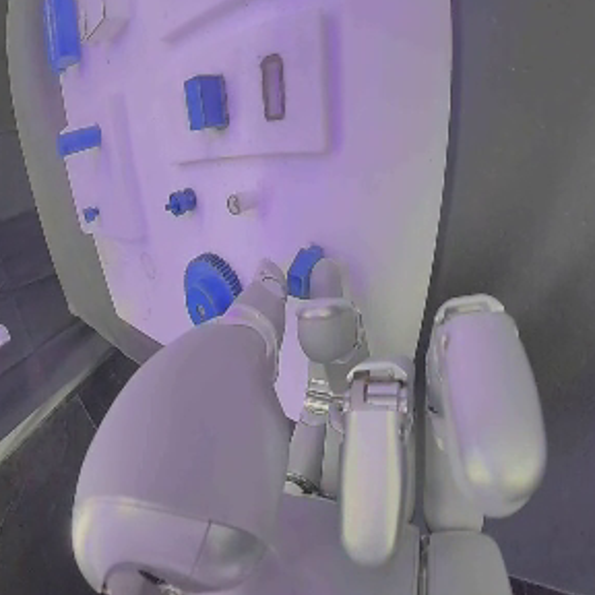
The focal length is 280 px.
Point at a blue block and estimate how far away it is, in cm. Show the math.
Location: (205, 96)
Opposite edges: (203, 74), (209, 126)
Apparent size = √((209 - 203)² + (126 - 74)²) = 52 px
Actual size ≈ 2.2 cm
Depth = focal length × actual size / apparent size = 280 × 2.2 / 52 = 11.8 cm
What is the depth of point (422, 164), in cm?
9.7
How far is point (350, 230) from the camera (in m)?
0.13
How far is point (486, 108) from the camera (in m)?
0.08
